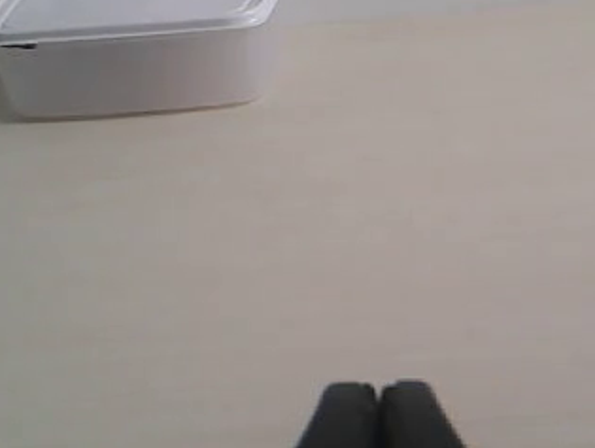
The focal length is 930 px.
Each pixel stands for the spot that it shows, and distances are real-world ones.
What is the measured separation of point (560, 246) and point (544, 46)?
0.234 meters

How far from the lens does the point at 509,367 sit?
0.383 metres

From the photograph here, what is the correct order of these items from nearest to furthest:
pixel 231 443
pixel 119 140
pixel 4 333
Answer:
pixel 231 443, pixel 4 333, pixel 119 140

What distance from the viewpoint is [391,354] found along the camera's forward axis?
40.0cm

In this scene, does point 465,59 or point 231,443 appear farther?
point 465,59

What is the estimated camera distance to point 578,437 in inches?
13.72

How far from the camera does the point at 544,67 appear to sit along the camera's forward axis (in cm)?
60.3

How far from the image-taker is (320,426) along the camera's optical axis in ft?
0.342

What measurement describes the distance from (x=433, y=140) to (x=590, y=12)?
0.209m

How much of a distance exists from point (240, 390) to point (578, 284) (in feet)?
0.524

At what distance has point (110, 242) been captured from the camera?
502mm

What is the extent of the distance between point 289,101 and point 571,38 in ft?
0.665

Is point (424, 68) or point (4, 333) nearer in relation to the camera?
point (4, 333)

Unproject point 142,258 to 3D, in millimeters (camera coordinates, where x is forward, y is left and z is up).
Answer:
(487, 79, -17)

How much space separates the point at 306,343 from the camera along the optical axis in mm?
414

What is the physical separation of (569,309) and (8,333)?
10.17 inches

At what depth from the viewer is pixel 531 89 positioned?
57.9cm

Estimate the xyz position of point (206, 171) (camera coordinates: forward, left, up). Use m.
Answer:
(0.552, 0.053, 0.031)

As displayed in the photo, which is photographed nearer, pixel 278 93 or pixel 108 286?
pixel 108 286

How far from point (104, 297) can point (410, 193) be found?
6.58 inches

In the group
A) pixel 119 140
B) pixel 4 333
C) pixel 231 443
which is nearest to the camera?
pixel 231 443

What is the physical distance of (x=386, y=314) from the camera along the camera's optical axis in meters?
0.421

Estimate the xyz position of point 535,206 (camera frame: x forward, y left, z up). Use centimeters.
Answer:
(47.5, -12.3, 0.9)
